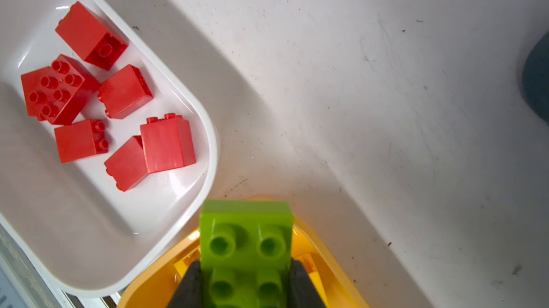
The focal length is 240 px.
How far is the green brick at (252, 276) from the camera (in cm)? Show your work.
Physical span ≈ 2.9 cm
Edges: (203, 276), (288, 276)
Span in the image = 288 − 203 = 85 px
Distance = focal length × physical span / span in the image = 240 × 2.9 / 85 = 8.2 cm
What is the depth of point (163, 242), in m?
0.16
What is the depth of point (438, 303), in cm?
20.4
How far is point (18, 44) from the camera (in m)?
0.24
